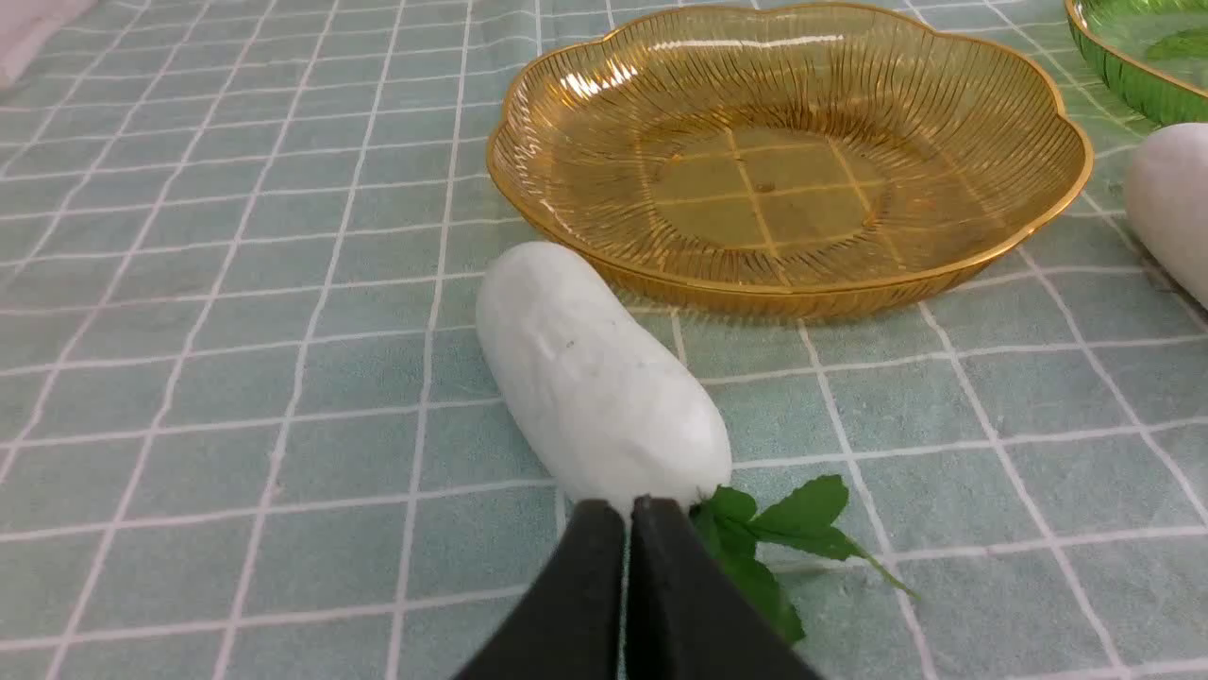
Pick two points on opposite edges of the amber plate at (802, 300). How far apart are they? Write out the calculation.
Physical span ≈ 23.3 cm
Edges: (486, 161), (1092, 161)
Span in the image = 1092 − 486 = 606 px
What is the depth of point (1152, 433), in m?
0.274
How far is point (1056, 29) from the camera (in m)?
0.503
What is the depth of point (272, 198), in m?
0.416
